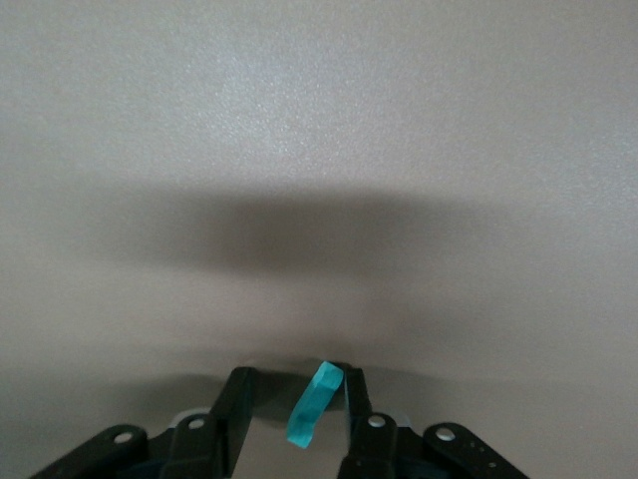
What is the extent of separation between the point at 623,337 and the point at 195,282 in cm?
17.4

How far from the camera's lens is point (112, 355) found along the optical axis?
0.15m

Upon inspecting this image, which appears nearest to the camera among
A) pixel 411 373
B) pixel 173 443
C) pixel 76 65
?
pixel 173 443

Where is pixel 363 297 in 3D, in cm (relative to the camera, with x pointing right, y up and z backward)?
(1.6, -2.1, -14.9)

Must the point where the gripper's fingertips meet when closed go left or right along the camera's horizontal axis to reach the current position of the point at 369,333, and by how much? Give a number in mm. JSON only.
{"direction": "right", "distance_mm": 29}

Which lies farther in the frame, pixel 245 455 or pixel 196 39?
pixel 245 455

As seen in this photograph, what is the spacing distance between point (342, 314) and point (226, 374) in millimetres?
51

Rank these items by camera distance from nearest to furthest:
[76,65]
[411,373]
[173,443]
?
1. [173,443]
2. [76,65]
3. [411,373]

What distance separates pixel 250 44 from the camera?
0.428 ft

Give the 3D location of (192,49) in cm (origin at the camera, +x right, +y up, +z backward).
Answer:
(-4.4, 6.6, -13.0)

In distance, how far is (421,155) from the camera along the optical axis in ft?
0.46

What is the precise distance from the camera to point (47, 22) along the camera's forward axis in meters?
0.13

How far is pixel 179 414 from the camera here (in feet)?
0.48

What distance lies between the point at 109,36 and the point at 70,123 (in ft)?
0.11

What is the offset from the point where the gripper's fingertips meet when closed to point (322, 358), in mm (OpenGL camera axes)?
(10, 17, 11)

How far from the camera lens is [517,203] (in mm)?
145

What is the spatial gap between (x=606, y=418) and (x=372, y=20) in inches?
7.37

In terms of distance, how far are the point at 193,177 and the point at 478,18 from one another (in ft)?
0.37

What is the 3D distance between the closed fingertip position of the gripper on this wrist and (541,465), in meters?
0.11

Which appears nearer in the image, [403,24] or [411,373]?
[403,24]

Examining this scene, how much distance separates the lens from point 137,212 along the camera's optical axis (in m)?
0.14

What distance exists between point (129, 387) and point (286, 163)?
107 mm

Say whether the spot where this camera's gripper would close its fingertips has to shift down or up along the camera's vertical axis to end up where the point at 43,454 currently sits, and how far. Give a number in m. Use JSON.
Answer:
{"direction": "down", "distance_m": 0.023}

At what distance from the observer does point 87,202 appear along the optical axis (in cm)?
13.8

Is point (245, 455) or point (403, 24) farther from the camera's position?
point (245, 455)

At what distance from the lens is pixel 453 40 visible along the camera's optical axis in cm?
13.3

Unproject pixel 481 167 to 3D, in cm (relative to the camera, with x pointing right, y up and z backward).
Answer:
(5.9, 2.8, -14.2)
